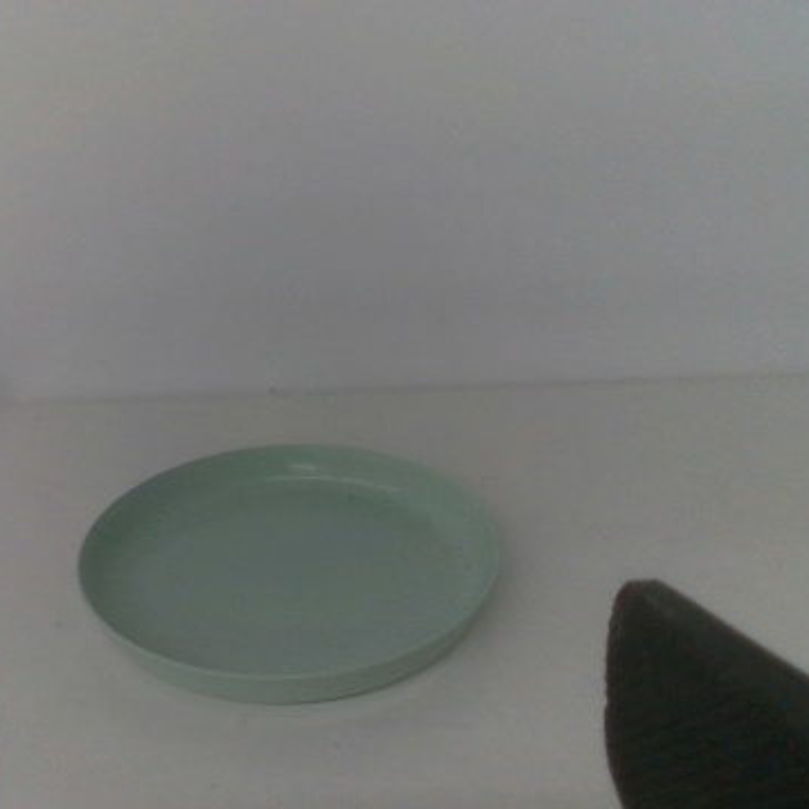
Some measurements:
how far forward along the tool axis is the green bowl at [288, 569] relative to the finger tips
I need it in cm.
~29.8cm
